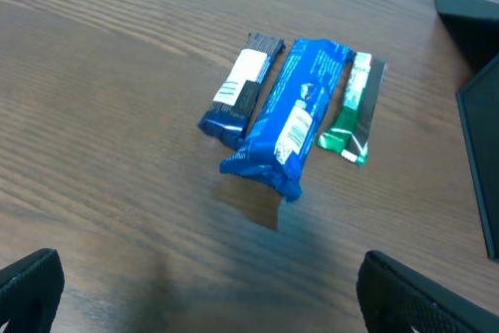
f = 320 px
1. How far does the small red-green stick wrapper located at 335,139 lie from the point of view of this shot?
25.3cm
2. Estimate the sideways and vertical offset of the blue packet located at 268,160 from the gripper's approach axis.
3.9cm to the right, 2.2cm down
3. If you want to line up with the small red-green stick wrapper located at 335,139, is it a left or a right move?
right
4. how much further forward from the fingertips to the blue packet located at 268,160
11.4cm
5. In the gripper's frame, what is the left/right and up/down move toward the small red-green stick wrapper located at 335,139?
10.0cm to the right, 2.9cm down
